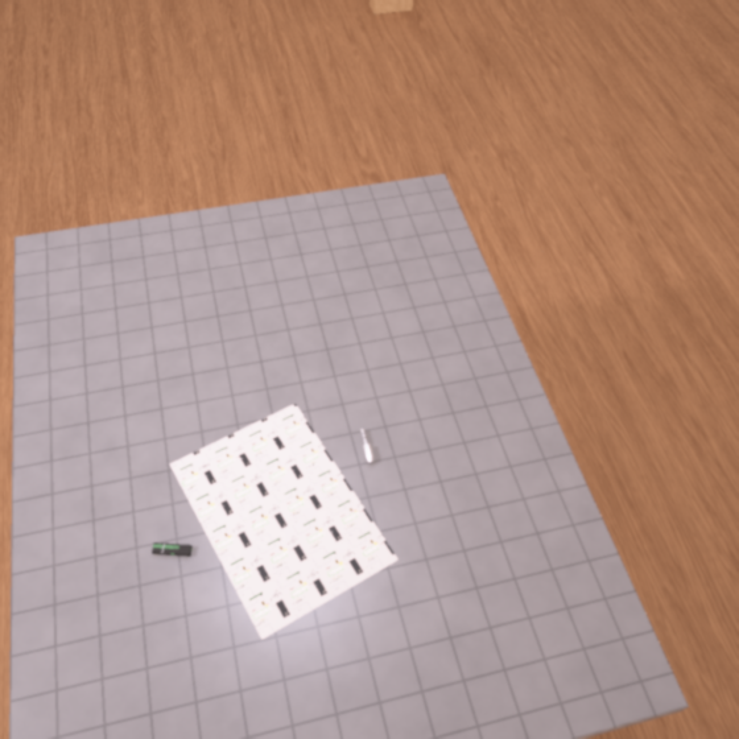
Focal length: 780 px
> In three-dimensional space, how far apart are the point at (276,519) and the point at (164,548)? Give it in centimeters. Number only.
15.7
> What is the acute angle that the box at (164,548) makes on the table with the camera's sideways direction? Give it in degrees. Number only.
3
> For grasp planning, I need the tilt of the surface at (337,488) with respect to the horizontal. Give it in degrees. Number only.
0
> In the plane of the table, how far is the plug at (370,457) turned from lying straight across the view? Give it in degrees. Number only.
77
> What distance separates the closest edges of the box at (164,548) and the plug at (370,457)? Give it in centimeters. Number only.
27.6
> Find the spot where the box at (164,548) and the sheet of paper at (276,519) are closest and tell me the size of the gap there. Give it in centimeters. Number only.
2.4
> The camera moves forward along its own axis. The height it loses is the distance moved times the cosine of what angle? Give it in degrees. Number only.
35
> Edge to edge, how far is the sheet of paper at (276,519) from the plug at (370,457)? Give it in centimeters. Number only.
4.2
